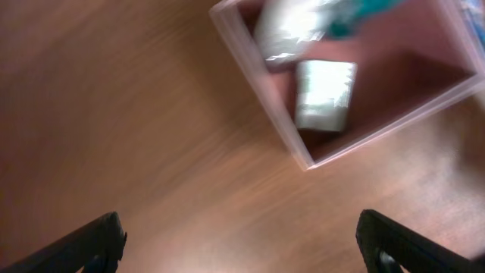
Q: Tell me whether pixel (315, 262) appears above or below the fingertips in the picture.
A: below
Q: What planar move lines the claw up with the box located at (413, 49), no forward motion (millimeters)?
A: right 224, then up 34
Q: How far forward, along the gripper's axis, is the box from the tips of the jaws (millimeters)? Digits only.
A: 269
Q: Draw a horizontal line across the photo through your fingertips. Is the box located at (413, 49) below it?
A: no
